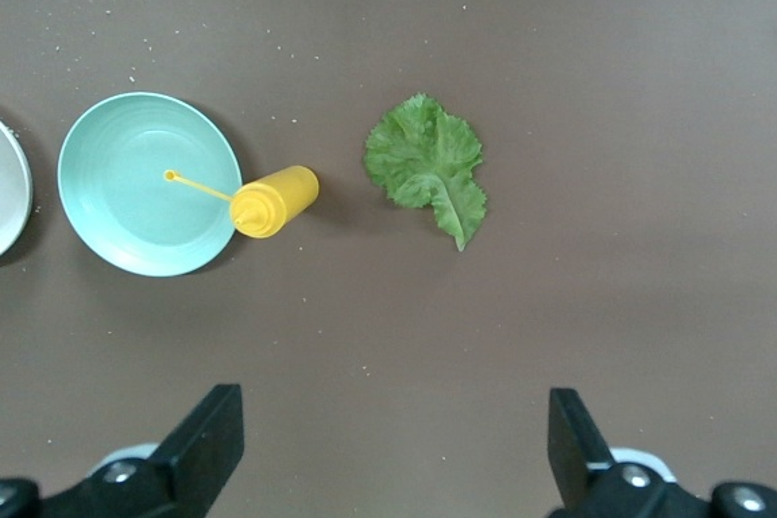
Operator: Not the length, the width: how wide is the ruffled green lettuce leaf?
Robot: about 0.145 metres
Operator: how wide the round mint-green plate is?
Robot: about 0.155 metres
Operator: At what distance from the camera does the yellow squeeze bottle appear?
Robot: about 0.429 metres
